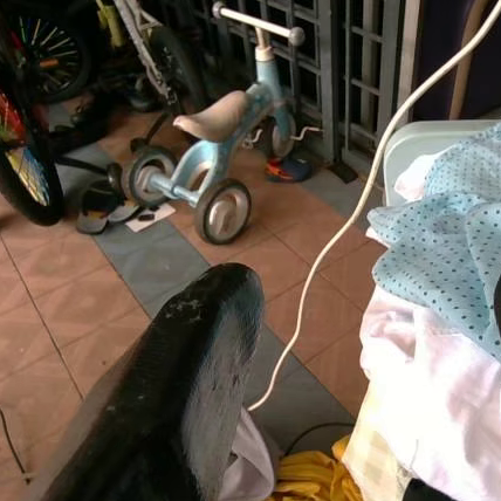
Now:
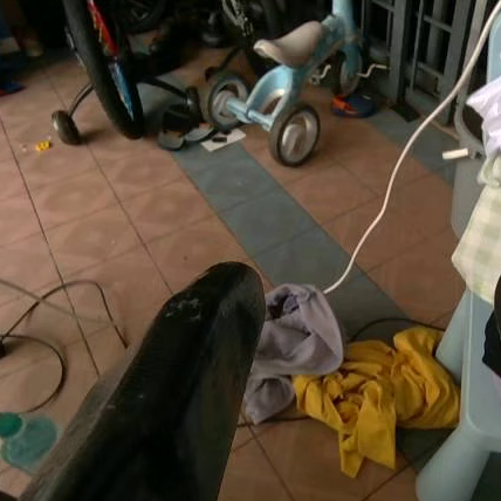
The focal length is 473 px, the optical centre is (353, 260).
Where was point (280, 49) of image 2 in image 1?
[200, 125]
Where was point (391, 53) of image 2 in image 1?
[323, 115]
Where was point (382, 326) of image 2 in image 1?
[320, 431]
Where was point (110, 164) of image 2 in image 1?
[24, 254]
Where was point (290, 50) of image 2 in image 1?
[212, 125]
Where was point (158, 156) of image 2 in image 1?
[78, 241]
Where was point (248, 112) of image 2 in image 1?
[174, 189]
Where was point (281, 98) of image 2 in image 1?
[208, 172]
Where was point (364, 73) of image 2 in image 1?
[297, 135]
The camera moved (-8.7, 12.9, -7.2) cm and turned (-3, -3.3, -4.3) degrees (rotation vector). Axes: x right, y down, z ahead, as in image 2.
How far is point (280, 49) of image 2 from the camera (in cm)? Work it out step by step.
In image 1: (200, 125)
Lens distortion: small
Corrected for the turn = (200, 125) rotated by (3, 3.3, 4.3) degrees = (239, 90)
Shift in x = 239 − 280 = -41 px
Pixels from centre = 239 − 353 = -114 px
Depth = (focal length × move right − pixels from centre × move ahead) ÷ shift = (473 × (-8.7) − (-114) × (-7.2)) ÷ (-41) = (-4115.1 − 820.8) ÷ (-41) = -4935.9 ÷ (-41) = 120.4 cm
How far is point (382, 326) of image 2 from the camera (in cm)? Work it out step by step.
In image 1: (320, 431)
Lens distortion: small
Corrected for the turn = (320, 431) rotated by (3, 3.3, 4.3) degrees = (336, 401)
Shift in y = 401 − 326 = 75 px
Pixels from centre = 401 − 260 = 141 px
Depth = (focal length × move down − pixels from centre × move ahead) ÷ shift = (473 × 12.9 − 141 × (-7.2)) ÷ 75 = (6101.7 − (-1015.2)) ÷ 75 = 7116.9 ÷ 75 = 94.9 cm
